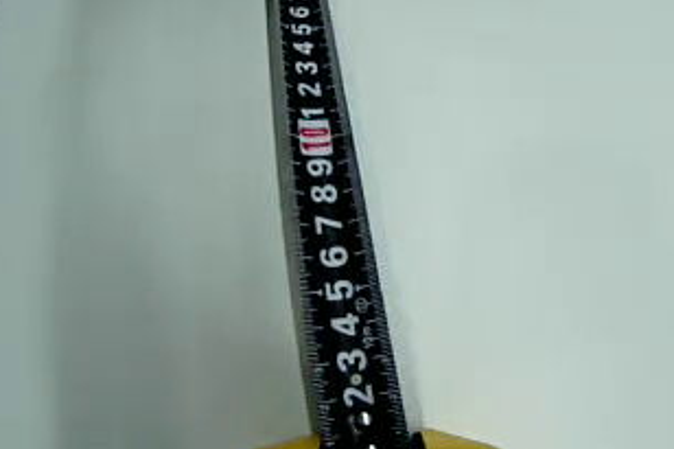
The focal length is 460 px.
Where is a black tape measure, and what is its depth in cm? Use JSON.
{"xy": [349, 355], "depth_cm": 12.0}
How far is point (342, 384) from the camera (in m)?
0.117
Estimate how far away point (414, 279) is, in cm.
14.3
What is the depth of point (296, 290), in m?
0.135
